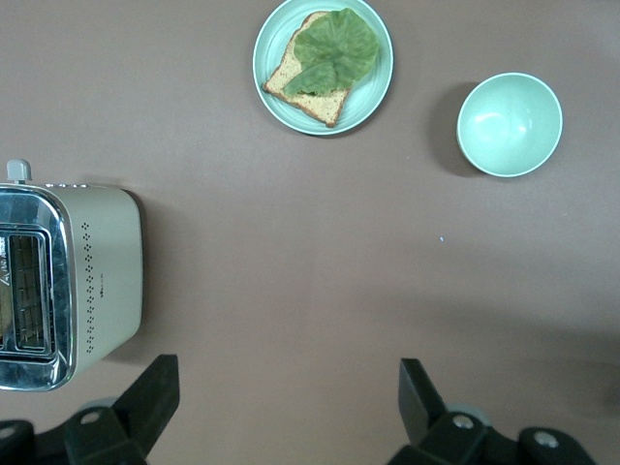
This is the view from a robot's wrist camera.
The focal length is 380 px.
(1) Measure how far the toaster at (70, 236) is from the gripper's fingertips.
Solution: 38.6 centimetres, roughly.
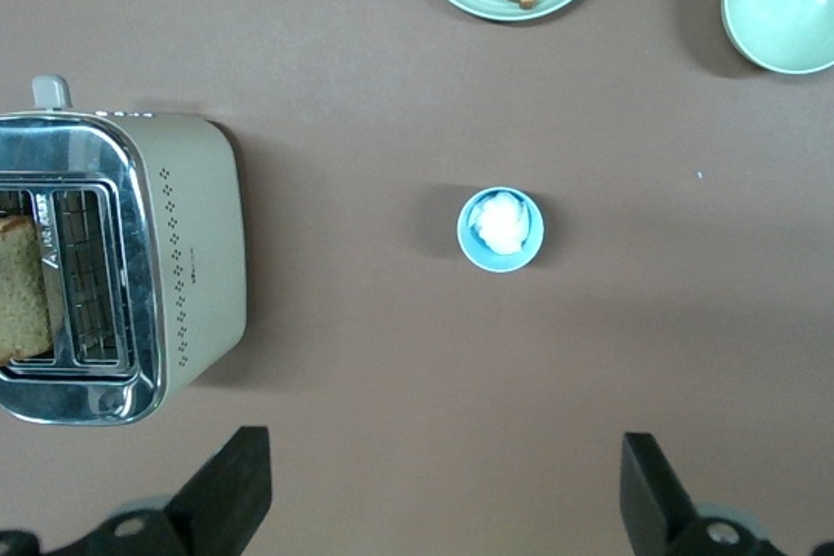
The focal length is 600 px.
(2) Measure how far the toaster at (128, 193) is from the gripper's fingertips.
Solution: 39.2 centimetres, roughly.
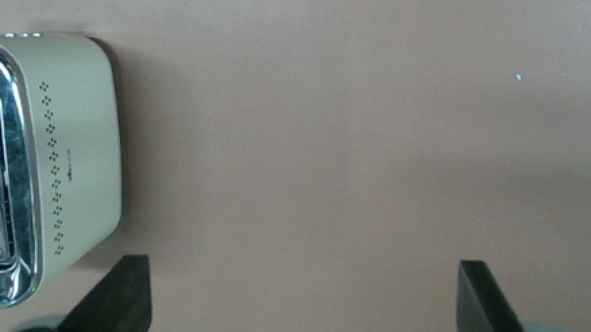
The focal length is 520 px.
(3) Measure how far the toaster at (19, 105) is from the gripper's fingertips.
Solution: 39.4 centimetres, roughly.
